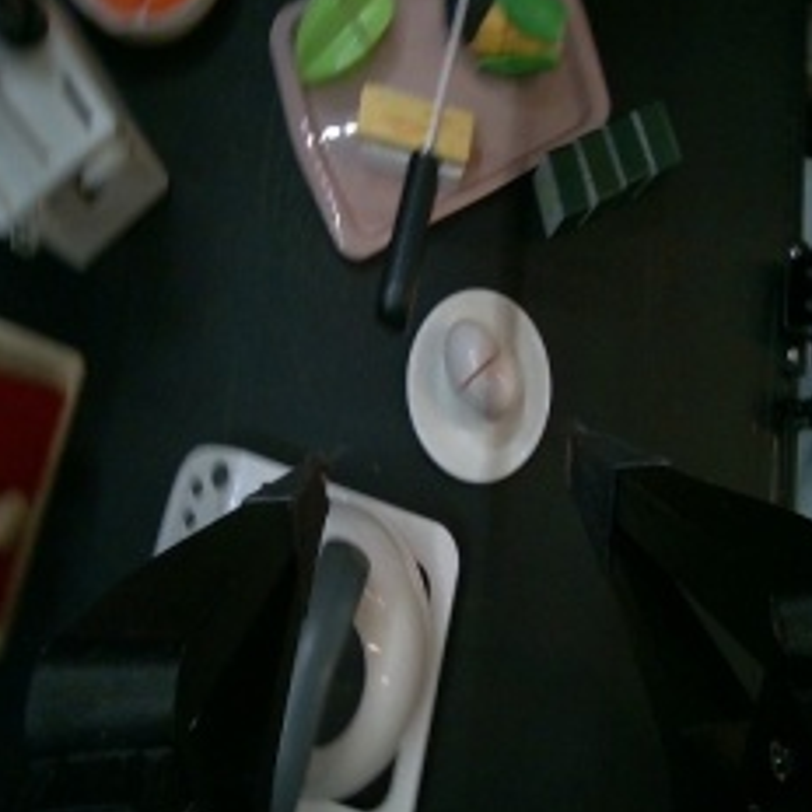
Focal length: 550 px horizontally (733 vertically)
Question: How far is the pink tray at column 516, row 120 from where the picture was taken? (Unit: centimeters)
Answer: approximately 46 centimeters

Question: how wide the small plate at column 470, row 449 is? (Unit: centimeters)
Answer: approximately 11 centimeters

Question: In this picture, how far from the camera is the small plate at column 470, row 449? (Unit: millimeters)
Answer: approximately 422 millimeters

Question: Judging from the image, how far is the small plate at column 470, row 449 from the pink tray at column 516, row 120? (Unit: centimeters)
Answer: approximately 21 centimeters

